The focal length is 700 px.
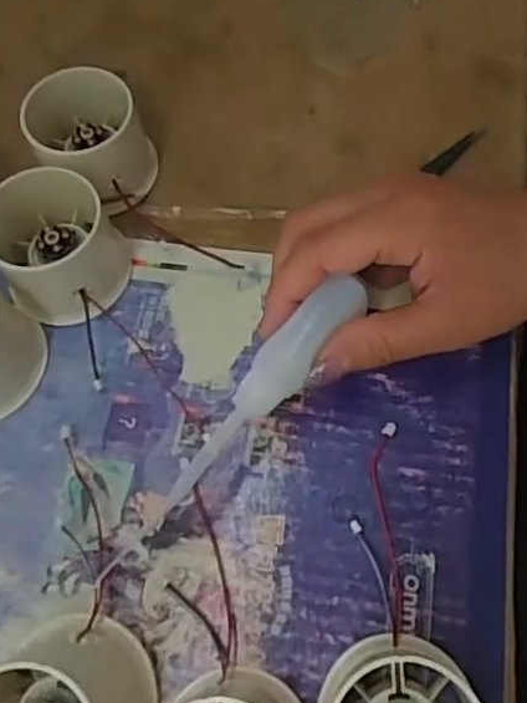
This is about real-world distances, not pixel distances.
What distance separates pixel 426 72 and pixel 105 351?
0.225 m

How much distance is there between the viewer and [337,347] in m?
0.269

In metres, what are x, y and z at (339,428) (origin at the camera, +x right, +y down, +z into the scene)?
(0.033, 0.031, 0.307)

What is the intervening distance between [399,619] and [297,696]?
0.149 ft

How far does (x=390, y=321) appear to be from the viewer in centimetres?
26.9

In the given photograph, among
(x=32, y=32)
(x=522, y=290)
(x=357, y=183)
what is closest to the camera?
(x=522, y=290)

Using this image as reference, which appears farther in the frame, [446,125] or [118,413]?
[446,125]

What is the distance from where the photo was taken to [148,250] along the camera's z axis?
343 millimetres

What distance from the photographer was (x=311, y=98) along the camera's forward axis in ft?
1.187

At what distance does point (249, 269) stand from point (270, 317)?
60 millimetres

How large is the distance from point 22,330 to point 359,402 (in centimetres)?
15.5

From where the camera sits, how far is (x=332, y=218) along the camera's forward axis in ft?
0.893

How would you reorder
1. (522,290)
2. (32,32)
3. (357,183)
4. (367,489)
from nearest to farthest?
1. (522,290)
2. (367,489)
3. (357,183)
4. (32,32)

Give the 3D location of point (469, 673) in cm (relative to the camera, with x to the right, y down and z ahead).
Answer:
(7.5, 11.4, 27.4)

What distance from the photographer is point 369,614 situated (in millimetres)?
284

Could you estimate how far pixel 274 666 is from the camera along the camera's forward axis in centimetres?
28.1

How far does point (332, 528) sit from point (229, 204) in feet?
0.515

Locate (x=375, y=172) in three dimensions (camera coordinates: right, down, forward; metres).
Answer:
(0.057, -0.091, 0.345)

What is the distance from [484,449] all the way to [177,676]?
0.145 metres

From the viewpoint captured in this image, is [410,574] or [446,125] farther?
[446,125]

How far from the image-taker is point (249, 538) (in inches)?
11.68

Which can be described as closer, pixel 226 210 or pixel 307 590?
pixel 307 590

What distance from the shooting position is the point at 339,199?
0.275 metres
